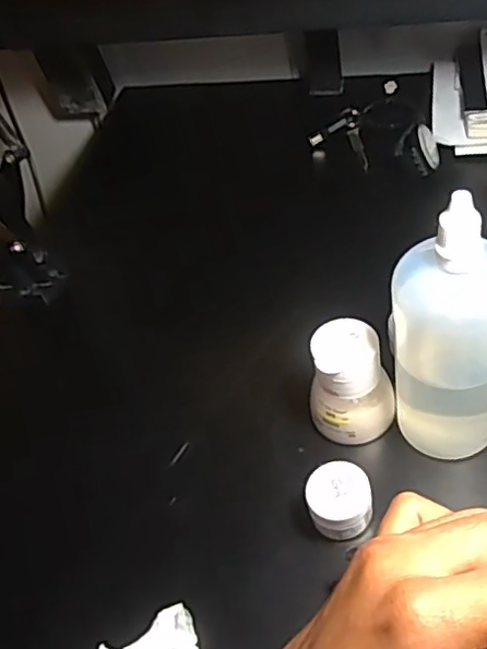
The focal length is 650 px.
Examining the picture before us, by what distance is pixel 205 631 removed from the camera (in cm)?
31.6

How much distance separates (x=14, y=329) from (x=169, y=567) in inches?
9.38

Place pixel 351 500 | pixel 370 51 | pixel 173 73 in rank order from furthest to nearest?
pixel 173 73, pixel 370 51, pixel 351 500

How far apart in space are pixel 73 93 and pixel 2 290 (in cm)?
26.0

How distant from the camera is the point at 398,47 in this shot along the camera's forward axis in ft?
2.134

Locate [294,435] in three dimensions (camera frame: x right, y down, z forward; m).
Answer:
(0.032, 0.067, 0.384)

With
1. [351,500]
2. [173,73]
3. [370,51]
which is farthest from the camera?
[173,73]

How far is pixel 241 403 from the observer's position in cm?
41.2

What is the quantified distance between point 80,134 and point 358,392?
1.798 feet

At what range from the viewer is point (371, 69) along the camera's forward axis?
0.651 metres

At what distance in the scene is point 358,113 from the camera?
58.5 cm

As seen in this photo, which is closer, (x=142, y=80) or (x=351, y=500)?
(x=351, y=500)

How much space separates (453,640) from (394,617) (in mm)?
18

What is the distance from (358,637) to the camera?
0.617ft

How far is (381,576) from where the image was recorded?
0.646 ft

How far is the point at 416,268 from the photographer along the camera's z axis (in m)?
0.289

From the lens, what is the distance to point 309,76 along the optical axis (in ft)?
2.119

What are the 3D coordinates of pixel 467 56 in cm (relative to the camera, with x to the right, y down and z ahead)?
(21.2, -25.2, 59.2)

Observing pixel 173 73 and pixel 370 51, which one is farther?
pixel 173 73

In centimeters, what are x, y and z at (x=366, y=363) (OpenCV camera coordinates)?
(6.6, 2.1, 33.7)

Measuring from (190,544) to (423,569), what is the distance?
0.182 m

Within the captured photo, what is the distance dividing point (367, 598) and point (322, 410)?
17.2cm
